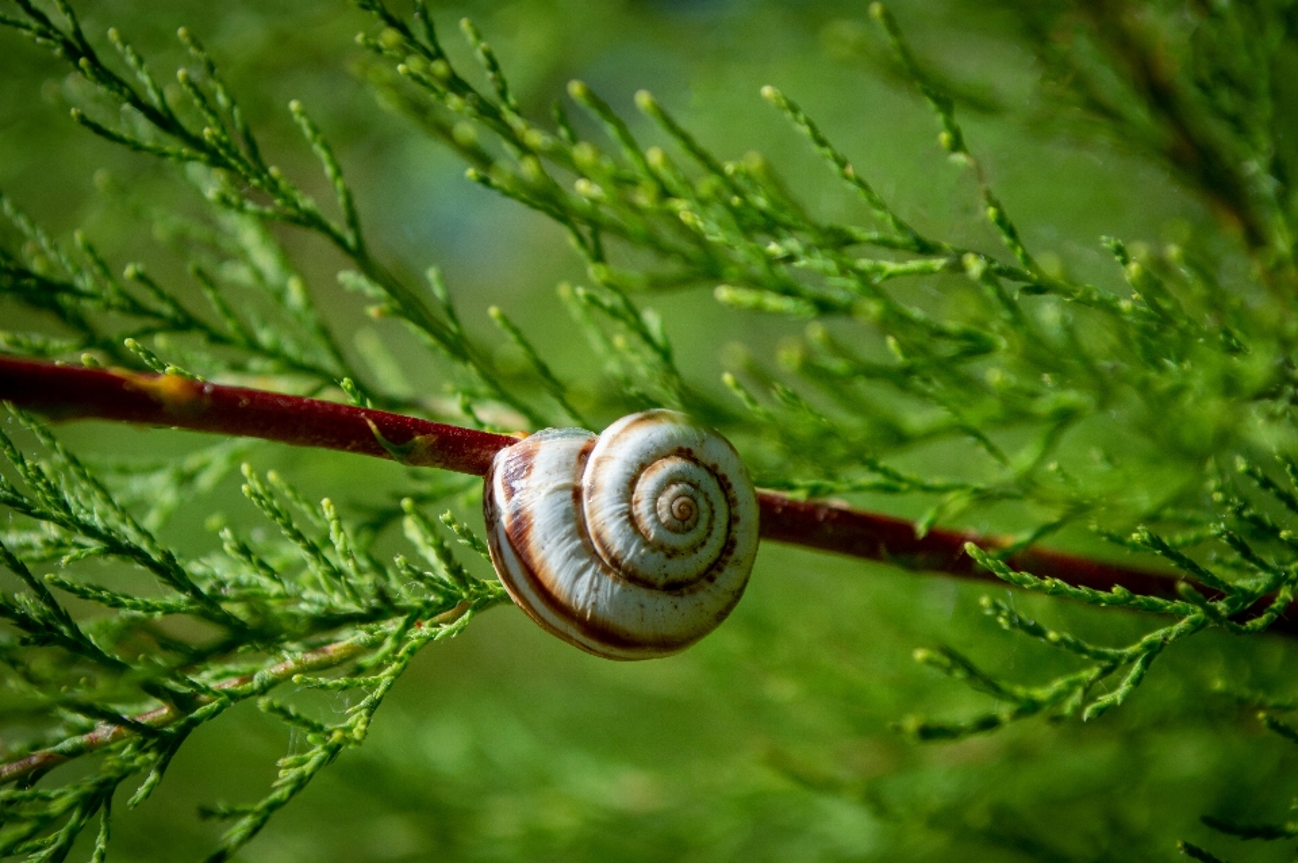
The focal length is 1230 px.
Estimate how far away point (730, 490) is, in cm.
7.4
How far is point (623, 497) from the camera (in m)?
0.074
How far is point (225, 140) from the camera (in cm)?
7.7
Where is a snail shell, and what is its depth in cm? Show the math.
Pixel: (623, 532)
Edge pixels: (488, 521), (756, 545)
Size in the image = sqrt((756 - 488)**2 + (545 - 521)**2) = 269 px
Physical size ~ 1.6 cm
Depth = focal length * physical size / size in the image = 1230 * 1.6 / 269 = 7.3 cm
